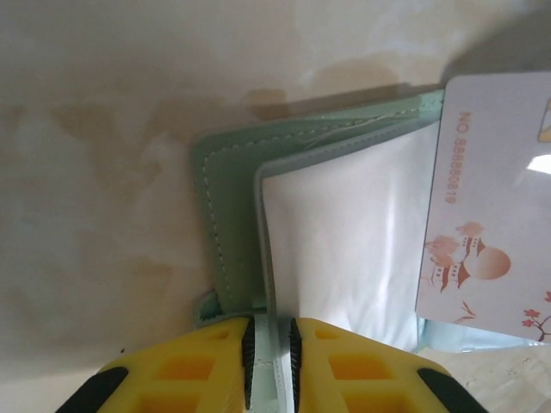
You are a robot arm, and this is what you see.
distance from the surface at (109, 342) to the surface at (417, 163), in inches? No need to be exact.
Around 4 in.
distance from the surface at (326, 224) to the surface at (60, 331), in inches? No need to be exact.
Around 3 in.
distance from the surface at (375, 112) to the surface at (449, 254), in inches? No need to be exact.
Around 2 in.
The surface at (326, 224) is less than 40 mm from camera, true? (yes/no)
No
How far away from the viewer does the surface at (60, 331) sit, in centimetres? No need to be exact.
It's 8 cm away.
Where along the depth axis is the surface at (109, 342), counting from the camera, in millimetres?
Depth: 85 mm.
